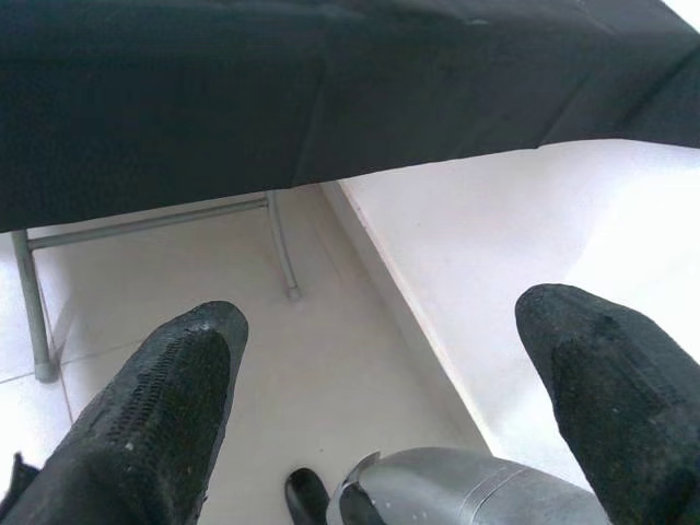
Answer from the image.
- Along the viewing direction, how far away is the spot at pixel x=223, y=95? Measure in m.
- It's 0.211 m away.
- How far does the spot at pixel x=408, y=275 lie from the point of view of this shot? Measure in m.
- Its depth is about 0.879 m.
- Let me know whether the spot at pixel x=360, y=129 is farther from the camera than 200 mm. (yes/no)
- yes
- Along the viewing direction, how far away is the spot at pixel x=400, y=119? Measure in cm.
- About 28.5 cm.
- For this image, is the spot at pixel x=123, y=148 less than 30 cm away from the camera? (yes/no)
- yes
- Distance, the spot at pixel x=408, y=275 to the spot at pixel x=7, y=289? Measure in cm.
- Somewhere around 73.9 cm.
